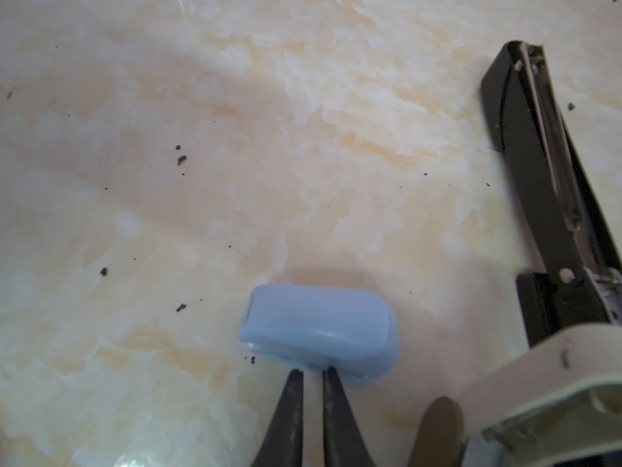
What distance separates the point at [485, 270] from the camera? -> 139 millimeters
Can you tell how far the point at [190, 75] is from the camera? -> 174 millimeters
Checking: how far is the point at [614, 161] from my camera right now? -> 171 millimeters
